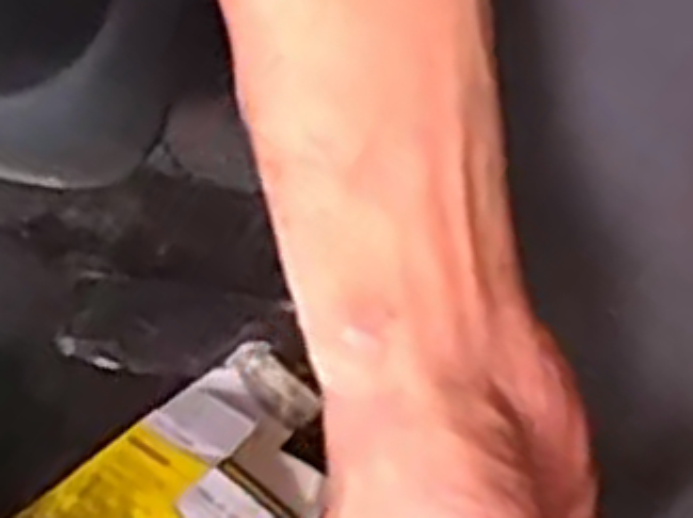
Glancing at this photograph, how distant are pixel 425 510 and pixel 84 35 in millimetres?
481

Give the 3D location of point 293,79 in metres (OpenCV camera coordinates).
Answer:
(-0.012, -0.040, 0.332)

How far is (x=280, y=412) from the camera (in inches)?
43.51

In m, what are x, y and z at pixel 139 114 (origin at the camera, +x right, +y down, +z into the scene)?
(-0.114, -0.080, 0.806)

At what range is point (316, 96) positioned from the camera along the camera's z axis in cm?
33.2

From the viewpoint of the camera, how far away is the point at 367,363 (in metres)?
0.334

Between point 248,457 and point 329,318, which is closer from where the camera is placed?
point 329,318

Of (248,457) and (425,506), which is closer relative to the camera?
(425,506)

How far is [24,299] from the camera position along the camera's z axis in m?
1.167

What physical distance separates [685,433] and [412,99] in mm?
195

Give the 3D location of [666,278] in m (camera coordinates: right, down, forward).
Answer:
(0.098, 0.006, 0.458)

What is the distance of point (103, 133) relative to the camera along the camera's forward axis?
2.675 feet

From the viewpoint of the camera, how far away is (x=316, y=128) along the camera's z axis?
1.092 feet

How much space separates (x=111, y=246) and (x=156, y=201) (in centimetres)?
5.5

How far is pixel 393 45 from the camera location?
33.3cm

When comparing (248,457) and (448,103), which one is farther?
(248,457)

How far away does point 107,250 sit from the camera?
1.200 metres

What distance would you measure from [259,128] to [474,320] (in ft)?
0.218

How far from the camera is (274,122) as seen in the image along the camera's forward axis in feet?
1.100

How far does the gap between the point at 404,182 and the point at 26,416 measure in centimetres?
81.3

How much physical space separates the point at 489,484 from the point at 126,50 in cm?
48.7
